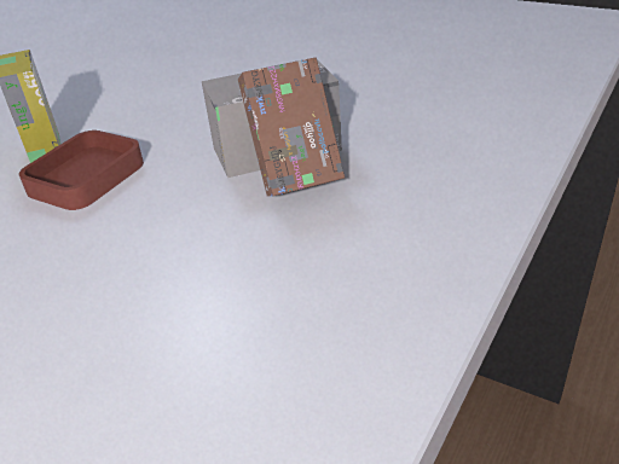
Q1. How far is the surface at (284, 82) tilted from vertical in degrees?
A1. 32

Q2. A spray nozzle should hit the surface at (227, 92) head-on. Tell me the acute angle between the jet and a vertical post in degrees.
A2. 0

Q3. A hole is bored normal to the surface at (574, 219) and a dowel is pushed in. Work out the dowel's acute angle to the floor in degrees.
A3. 0

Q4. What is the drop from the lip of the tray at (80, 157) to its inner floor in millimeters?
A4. 12

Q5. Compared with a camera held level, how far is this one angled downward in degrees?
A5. 37

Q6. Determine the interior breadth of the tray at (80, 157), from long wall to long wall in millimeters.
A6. 52

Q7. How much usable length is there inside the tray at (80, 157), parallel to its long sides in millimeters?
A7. 67

